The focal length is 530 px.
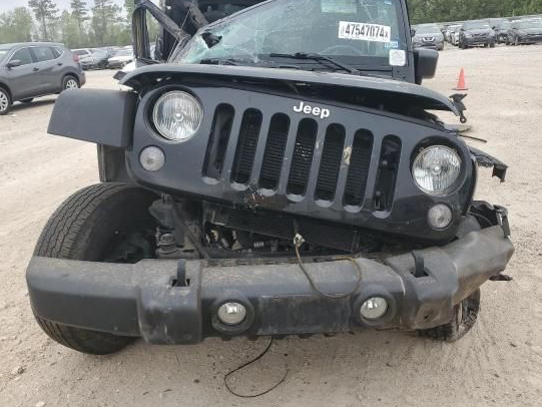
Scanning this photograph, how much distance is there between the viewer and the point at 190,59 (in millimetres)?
3695

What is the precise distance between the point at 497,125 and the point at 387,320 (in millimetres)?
8047

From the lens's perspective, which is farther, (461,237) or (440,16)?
(440,16)

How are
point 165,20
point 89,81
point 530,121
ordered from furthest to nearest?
point 89,81
point 530,121
point 165,20

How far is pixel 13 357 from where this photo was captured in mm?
3074

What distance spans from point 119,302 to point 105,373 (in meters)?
1.00

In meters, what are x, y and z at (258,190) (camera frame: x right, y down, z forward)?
(-0.05, -0.06, 2.39)

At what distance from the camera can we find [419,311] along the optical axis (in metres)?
2.17

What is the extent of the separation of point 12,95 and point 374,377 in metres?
13.2

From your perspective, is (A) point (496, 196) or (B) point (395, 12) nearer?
(B) point (395, 12)

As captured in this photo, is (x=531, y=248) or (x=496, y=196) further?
(x=496, y=196)

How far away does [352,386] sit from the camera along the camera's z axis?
9.06ft

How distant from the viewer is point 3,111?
43.2ft

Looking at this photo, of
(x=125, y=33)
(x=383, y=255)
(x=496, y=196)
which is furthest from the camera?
(x=125, y=33)

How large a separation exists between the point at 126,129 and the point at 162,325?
94 cm

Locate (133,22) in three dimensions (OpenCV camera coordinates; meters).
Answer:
(-1.30, -1.71, 5.00)

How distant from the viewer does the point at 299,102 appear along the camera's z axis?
241 cm

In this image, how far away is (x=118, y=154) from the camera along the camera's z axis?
3.23 m

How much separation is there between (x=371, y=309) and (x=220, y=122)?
42.0 inches

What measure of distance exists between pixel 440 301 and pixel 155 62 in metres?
3.17

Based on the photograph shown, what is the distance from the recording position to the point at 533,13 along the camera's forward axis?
53.5m

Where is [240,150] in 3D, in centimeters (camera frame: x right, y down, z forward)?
(-14, -24, 245)

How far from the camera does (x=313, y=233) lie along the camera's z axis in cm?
263
